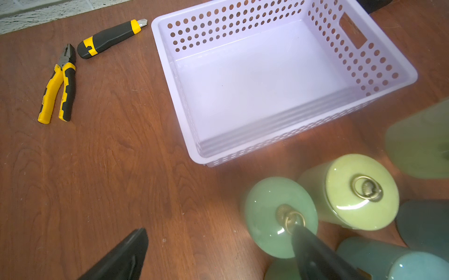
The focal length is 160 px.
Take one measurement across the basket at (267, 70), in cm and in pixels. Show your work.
Actual size ~ 34.3 cm
Edges: (171, 95), (382, 31)
Size in pixels = sqrt((382 - 171)**2 + (95 - 31)**2) = 220 px
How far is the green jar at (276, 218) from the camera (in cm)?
17.1
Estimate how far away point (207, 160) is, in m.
0.195
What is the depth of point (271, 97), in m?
0.309
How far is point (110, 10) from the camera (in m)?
0.395
